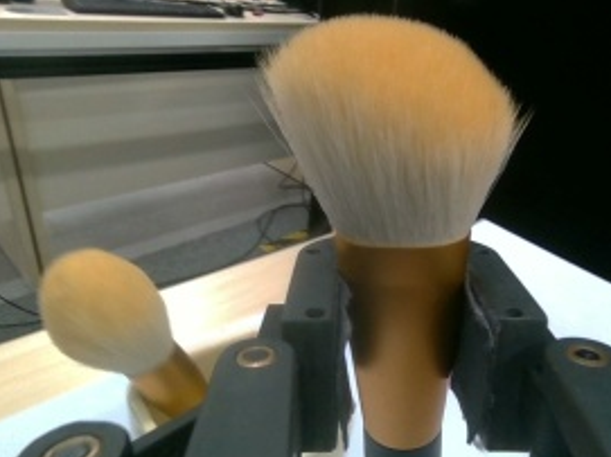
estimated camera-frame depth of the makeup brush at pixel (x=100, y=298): 0.177 m
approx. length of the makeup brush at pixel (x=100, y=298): 0.072 m
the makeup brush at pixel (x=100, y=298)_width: 0.035 m
